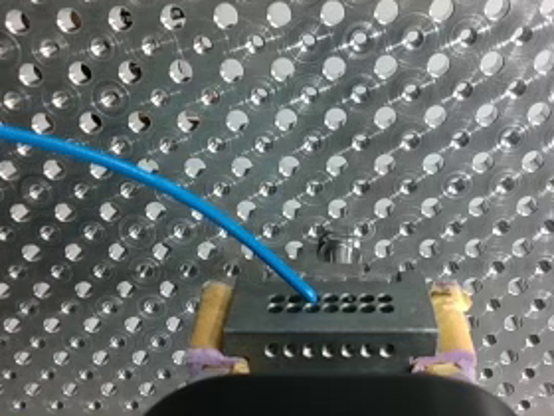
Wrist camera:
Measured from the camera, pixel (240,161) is 10.0 in away.
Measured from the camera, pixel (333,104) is 9.3 in away.
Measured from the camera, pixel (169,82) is 9.4 in away.
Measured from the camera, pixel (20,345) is 11.9 in away.
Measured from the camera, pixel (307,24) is 8.9 in away.
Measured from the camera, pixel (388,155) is 9.7 in away.
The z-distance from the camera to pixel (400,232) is 10.2 in.
